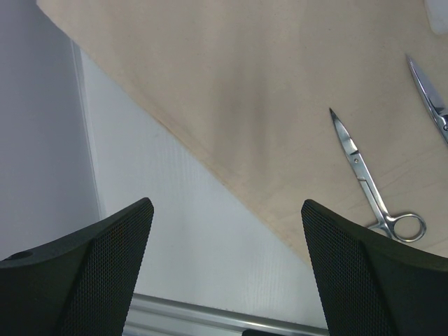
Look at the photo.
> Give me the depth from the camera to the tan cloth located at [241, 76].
About 22.3 centimetres.
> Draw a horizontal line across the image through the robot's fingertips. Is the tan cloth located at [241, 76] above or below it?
Above.
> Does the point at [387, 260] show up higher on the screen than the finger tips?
No.
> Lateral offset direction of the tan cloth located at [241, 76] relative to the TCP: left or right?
Right.
